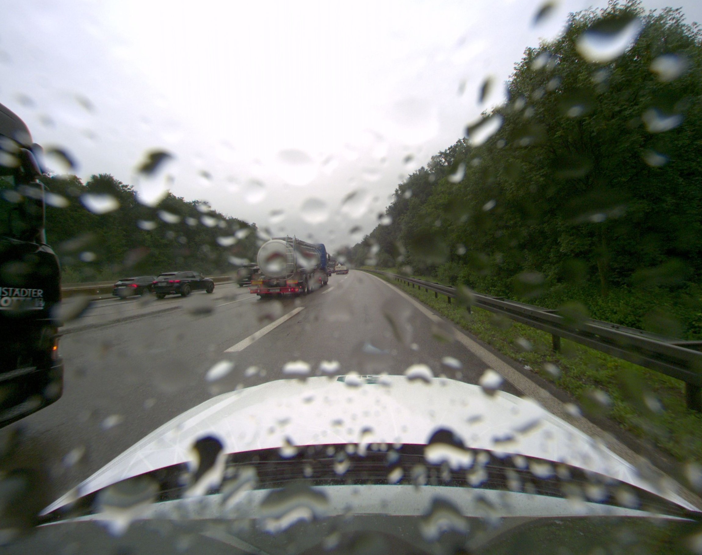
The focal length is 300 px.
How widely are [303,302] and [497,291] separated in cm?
1138

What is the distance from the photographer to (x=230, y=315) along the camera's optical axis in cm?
998

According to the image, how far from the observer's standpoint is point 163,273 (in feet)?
58.6

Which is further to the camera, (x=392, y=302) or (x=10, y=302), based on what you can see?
(x=392, y=302)

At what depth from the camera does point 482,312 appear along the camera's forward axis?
8.69m

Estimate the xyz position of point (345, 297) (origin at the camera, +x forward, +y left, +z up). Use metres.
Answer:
(14.52, 0.26, -0.93)

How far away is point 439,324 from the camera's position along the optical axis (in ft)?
24.5

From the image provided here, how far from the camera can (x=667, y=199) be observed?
31.0ft

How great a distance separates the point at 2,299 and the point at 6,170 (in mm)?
1060

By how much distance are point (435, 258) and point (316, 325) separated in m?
30.1

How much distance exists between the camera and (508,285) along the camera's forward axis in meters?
17.1

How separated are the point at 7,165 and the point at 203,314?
28.3ft

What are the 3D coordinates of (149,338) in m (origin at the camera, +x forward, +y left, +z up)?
(7.00, 4.62, -1.36)

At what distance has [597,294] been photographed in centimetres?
1139

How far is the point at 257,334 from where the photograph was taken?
6.93 metres

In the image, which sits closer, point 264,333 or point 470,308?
point 264,333

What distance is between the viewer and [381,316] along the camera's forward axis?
8.83 meters

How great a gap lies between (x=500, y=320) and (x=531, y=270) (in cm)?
872

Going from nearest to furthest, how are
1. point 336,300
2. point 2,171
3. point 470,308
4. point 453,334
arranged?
point 2,171 → point 453,334 → point 470,308 → point 336,300

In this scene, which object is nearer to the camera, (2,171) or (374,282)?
(2,171)

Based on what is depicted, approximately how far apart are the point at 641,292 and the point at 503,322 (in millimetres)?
6423

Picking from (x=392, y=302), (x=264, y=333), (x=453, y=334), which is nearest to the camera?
(x=453, y=334)

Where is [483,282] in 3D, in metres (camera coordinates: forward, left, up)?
(18.71, -8.48, -0.27)
